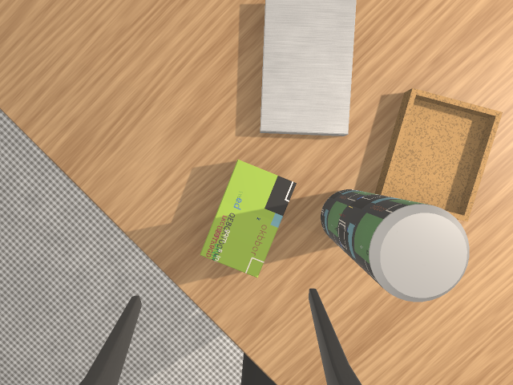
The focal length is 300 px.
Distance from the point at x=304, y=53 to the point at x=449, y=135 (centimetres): 15
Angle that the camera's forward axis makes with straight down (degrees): 4
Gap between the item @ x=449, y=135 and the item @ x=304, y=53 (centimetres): 4
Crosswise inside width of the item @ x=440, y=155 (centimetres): 7
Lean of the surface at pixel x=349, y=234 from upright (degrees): 0
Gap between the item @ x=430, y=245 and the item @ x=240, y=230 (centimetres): 3
